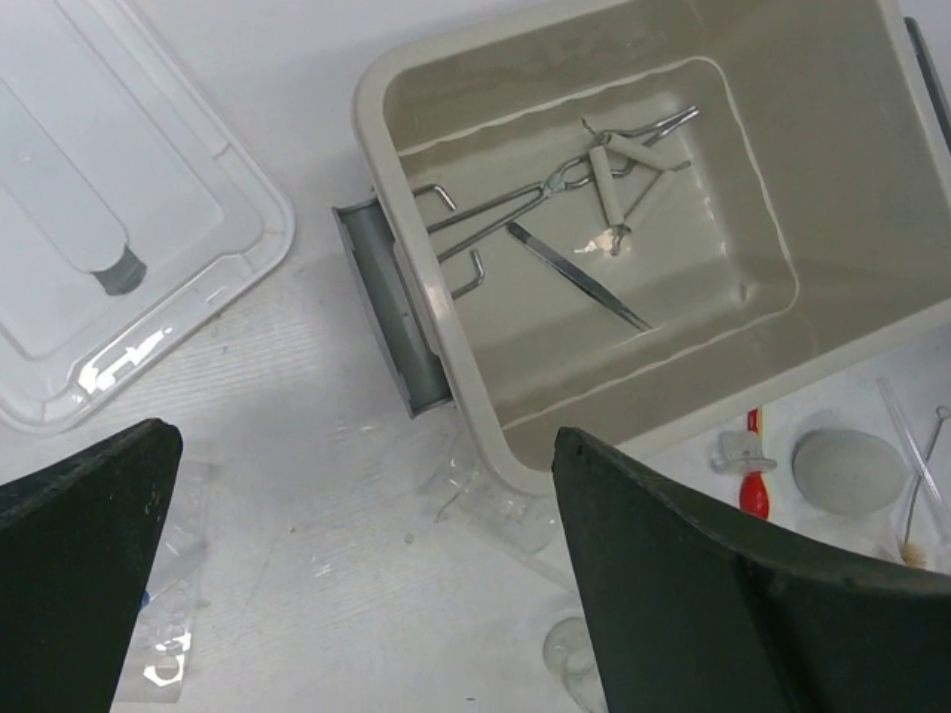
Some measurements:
Suppose a fan blew on the beige tub located at column 797, row 260 from the side that faces the centre of the picture. Which way would it get pushed, right or left?
=> right
During a right-to-left gripper sweep in the camera's view, is the white lid reached after or before the gripper's present spot?
=> after
During a left-to-right gripper sweep in the camera's view, is the white lid reached before or after the gripper's present spot?
=> before
